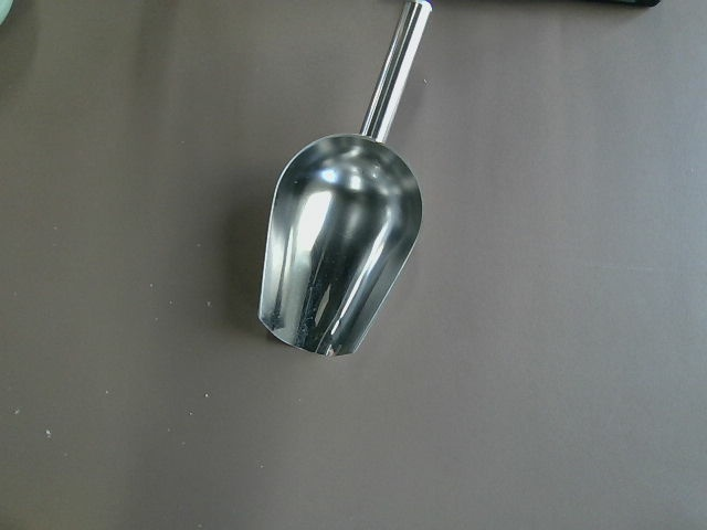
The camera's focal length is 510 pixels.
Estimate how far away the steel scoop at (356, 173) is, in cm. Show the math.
Physical size ≈ 8.1 cm
Opposite edges: (293, 159), (418, 187)
Size in pixels = √((418 − 293)² + (187 − 159)²) = 128 px
Distance = focal length × physical size ÷ size in pixels = 510 × 8.1 ÷ 128 = 32.3 cm
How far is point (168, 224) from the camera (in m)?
0.37
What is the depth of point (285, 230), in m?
0.34
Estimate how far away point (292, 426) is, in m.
0.35
